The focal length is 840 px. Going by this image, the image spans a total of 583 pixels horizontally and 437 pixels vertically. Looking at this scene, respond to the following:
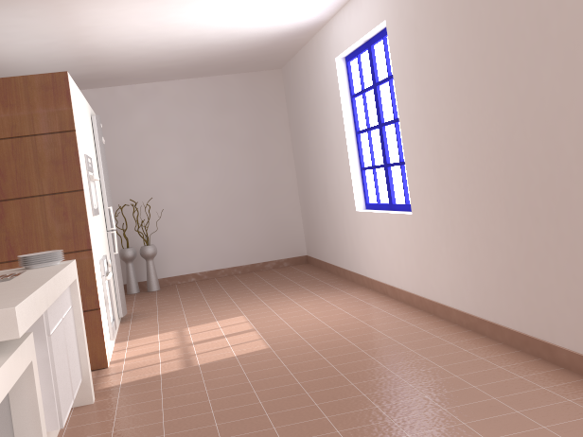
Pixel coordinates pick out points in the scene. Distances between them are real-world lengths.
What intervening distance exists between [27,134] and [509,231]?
3.20 meters

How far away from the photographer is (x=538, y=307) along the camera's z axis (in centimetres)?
421

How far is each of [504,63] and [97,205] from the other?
12.2 ft

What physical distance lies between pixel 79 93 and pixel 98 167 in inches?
49.4

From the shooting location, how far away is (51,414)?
3739 mm

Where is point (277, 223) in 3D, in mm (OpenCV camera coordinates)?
(-169, 63, 10686)

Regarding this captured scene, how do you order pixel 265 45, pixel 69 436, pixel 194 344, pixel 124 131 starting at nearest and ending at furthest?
pixel 69 436 < pixel 194 344 < pixel 265 45 < pixel 124 131

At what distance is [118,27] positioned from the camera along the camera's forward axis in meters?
6.89

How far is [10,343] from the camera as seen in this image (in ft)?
9.93

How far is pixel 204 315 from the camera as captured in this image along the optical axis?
24.6ft

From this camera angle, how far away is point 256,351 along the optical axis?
5.55m

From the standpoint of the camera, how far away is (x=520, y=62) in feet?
13.1

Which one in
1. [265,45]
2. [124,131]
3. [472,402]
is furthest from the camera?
[124,131]

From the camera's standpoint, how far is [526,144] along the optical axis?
4.05 m

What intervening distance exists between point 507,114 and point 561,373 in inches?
51.3

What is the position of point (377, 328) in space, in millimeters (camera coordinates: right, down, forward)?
(582, 745, 5703)

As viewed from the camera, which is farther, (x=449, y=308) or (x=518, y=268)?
(x=449, y=308)

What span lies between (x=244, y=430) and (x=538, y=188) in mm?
1783

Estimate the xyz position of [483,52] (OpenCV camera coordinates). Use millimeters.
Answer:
(1025, -888, 4398)

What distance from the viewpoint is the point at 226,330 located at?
6.54 meters

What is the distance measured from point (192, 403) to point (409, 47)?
273 cm

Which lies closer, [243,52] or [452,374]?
[452,374]

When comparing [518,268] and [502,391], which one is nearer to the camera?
[502,391]
